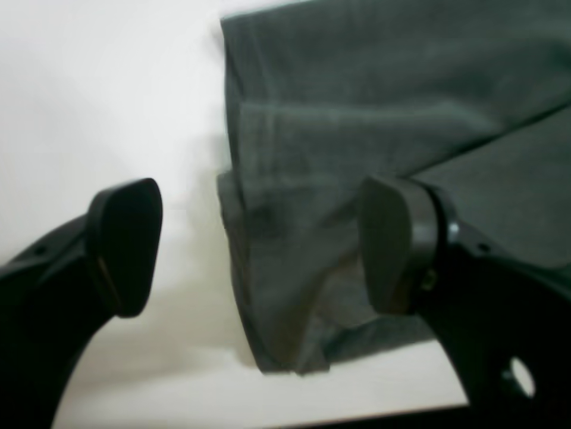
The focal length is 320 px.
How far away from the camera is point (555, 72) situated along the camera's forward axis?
15.3 cm

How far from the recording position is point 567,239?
16.1 cm

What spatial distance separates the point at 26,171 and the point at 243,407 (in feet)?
0.778

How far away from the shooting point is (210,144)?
0.197 m

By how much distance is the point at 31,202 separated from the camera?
23.8cm

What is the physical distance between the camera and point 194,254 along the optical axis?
21.2 centimetres

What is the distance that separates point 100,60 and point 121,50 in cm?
1.8

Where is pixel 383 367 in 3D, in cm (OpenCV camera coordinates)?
(5.8, 9.1, 19.5)

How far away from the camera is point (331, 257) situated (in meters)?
0.187

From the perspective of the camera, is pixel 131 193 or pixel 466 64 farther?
pixel 466 64

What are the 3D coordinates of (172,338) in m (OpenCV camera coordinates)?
(-0.081, 0.089, 0.227)

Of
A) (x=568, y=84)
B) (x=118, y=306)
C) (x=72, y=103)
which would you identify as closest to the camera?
(x=118, y=306)

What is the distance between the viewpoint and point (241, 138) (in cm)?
18.7

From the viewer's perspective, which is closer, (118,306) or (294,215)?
(118,306)

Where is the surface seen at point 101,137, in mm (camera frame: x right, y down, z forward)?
(-126, -52, 215)

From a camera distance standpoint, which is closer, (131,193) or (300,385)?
(131,193)

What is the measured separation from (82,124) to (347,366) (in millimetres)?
237

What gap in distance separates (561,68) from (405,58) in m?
0.068

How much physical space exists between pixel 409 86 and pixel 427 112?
0.054ft

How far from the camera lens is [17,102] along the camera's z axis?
228 mm

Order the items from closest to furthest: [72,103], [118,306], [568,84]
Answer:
[118,306]
[568,84]
[72,103]

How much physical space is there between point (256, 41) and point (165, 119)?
2.87 inches

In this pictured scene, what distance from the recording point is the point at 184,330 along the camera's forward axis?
0.733ft
